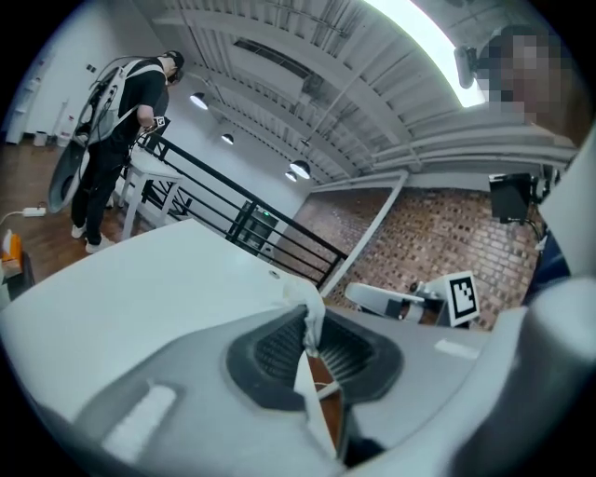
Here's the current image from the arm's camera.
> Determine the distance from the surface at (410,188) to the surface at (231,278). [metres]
2.27 metres
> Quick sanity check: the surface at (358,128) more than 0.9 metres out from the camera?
yes
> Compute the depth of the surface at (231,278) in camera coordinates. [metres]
0.46 metres
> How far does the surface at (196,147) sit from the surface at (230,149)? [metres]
1.31 metres
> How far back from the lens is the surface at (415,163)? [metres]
1.51 metres
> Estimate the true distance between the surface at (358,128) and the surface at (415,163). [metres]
1.18 metres
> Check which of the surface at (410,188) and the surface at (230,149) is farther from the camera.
the surface at (230,149)
